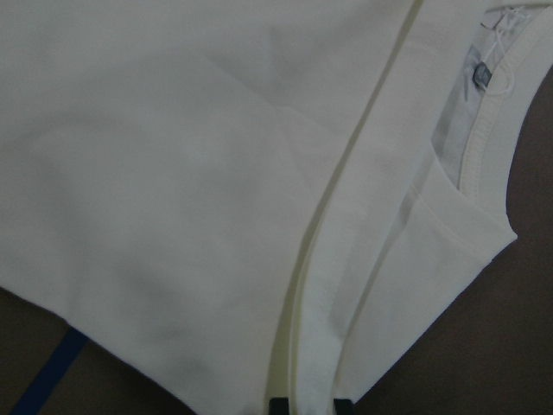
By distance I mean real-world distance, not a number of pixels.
How much distance lies between the spot at (342, 207) and the spot at (333, 284), point to point? Roughly is fine.

4 cm

Distance of the spot at (47, 39) from the lens? Roughly is fine.

21 cm

If I'm looking through this camera, how far away is the spot at (432, 79)? Roughly is fine.

24 cm

At what distance from the camera does the spot at (342, 207) appear? Roughly is fine.

21 cm

Tell me how far into the scene the spot at (414, 343) sits, measured from the camera. Roughly is fine.

20 cm

Measure the spot at (527, 289) to the spot at (432, 79), straight line. Roughly is fine.

13 cm

Check: the spot at (333, 284) nearer than 30 cm to camera? True or false?

true

